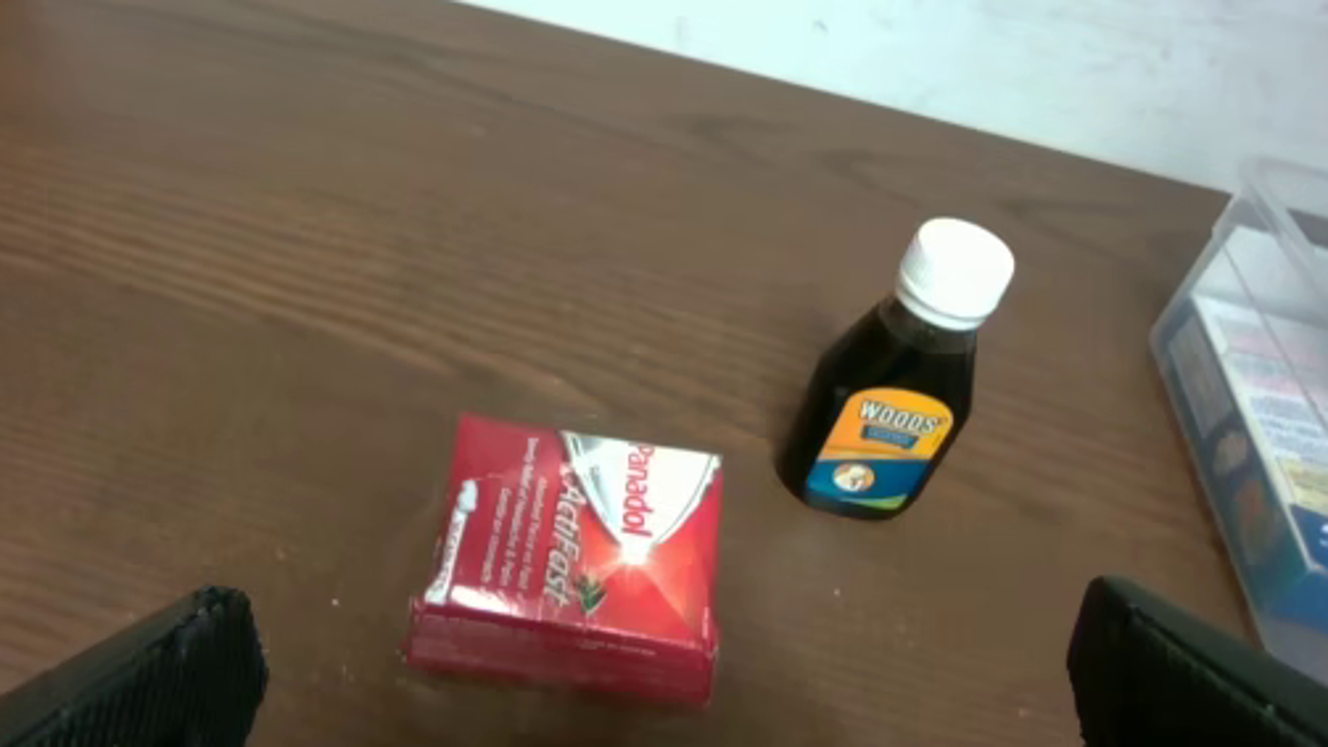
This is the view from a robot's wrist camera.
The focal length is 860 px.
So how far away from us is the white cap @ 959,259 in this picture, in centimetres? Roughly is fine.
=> I'd say 25 cm.
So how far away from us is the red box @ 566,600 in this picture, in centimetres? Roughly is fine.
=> I'd say 23 cm.
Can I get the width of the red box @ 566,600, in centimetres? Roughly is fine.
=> Just about 8 cm.
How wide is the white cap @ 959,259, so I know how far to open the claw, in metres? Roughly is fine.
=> 0.03 m, roughly.
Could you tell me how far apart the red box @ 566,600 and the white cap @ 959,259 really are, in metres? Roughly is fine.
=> It's about 0.15 m.
